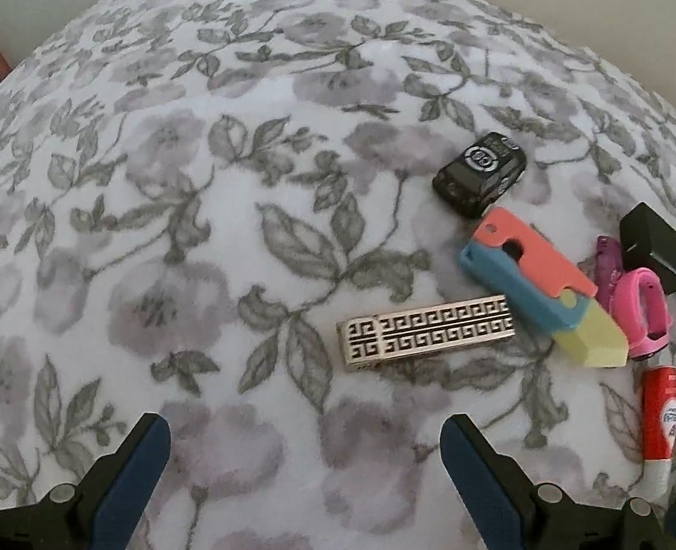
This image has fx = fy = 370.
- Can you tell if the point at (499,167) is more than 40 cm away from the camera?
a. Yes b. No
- b.
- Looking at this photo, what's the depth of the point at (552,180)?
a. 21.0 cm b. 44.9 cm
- a.
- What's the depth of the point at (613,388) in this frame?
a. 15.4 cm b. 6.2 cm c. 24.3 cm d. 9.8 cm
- a.
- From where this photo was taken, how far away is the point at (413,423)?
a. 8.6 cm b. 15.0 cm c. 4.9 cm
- b.
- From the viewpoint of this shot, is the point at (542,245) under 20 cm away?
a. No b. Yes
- b.
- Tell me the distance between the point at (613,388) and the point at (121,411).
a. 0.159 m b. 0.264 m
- b.
